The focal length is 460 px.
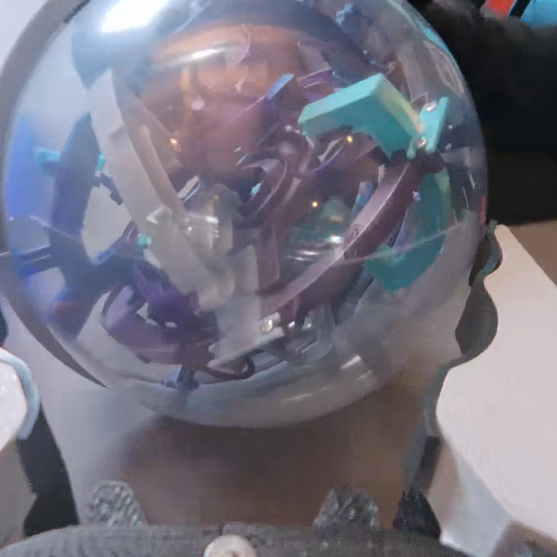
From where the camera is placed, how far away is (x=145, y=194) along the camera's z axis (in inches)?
3.90

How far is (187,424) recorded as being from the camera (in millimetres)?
191

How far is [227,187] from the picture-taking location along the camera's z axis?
10.7cm

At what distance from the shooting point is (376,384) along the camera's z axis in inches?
5.27

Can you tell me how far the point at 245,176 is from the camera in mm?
108

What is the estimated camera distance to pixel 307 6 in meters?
0.11

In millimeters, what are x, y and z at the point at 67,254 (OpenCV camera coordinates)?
(-53, -6, 110)

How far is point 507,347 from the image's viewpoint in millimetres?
89

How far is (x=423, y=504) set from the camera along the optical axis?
197 mm

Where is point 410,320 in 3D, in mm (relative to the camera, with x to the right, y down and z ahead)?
(34, 10, 128)

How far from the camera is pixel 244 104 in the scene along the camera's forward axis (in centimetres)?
10.7

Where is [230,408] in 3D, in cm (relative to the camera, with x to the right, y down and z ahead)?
(-1.4, 3.4, 12.6)

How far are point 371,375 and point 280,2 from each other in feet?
0.32
